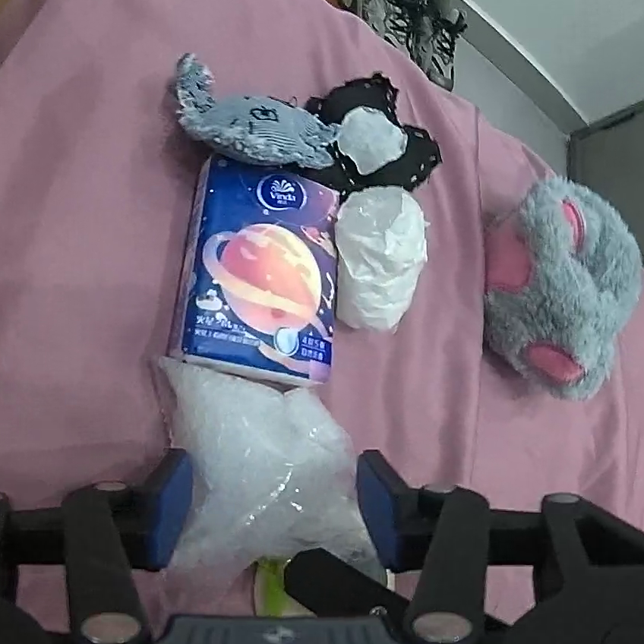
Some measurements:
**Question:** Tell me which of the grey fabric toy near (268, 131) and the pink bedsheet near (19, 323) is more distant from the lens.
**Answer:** That's the grey fabric toy.

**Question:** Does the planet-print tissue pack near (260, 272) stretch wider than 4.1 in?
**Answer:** no

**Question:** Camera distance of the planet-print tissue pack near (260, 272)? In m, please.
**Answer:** It's 0.176 m away.

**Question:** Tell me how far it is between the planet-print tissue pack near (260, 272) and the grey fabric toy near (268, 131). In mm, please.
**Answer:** Around 50 mm.

